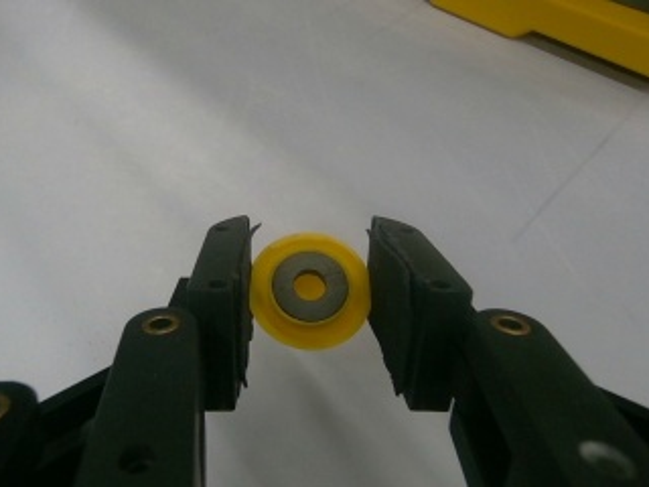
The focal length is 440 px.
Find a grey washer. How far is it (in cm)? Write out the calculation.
Location: (307, 262)
Edges: (284, 260), (336, 312)
Size in the image = √((336 − 284)² + (312 − 260)²) = 74 px
Actual size ≈ 1.5 cm
Distance from the camera = focal length × actual size / size in the image = 440 × 1.5 / 74 = 8.9 cm
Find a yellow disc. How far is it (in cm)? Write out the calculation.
Location: (313, 289)
Edges: (310, 234), (310, 348)
Size in the image = 348 − 234 = 114 px
Actual size ≈ 2.3 cm
Distance from the camera = focal length × actual size / size in the image = 440 × 2.3 / 114 = 8.9 cm
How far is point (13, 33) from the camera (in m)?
0.246
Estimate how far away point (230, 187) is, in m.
0.176
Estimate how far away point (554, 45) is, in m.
0.221
